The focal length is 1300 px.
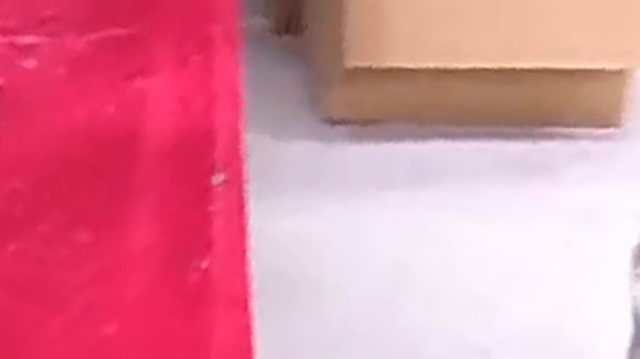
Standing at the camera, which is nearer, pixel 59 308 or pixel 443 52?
pixel 59 308

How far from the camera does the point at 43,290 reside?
76.9cm

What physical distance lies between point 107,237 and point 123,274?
0.129 feet

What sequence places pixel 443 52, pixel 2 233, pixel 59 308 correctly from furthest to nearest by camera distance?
pixel 443 52, pixel 2 233, pixel 59 308

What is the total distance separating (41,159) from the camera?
90.7cm

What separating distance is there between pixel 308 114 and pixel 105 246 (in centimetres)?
202.8

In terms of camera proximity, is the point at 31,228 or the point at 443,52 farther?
the point at 443,52

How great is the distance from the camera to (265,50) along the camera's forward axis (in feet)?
9.778

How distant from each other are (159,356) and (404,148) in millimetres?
2097

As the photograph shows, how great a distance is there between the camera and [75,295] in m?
0.768

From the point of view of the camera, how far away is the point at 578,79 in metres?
2.852

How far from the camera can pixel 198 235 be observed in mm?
837

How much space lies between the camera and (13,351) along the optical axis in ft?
2.426

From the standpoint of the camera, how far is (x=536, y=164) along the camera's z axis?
9.121ft

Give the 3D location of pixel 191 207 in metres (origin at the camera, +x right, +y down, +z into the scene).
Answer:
(-0.086, 0.018, 0.864)

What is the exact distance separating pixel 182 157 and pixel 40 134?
0.105 meters

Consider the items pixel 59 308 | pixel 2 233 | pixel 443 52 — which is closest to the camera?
pixel 59 308

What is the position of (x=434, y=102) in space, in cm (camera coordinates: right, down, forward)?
(25.0, -17.0, 286.5)

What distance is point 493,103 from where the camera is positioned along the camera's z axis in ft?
9.628

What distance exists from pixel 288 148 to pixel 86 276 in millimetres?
1868

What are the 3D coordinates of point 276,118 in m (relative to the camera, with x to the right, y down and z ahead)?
(-0.096, -0.134, 2.824)

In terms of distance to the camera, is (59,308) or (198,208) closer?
(59,308)

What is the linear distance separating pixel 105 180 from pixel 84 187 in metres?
0.021
